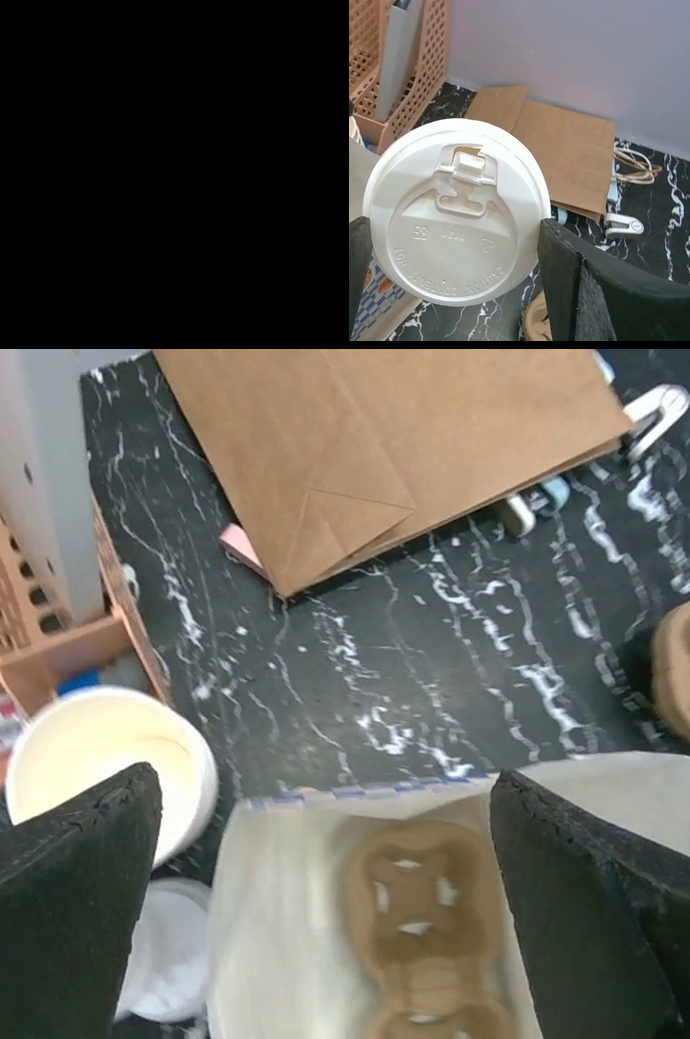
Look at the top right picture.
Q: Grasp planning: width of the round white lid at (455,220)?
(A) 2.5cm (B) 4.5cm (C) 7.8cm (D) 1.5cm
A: (C) 7.8cm
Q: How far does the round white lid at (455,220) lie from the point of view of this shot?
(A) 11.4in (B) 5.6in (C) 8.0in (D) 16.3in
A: (B) 5.6in
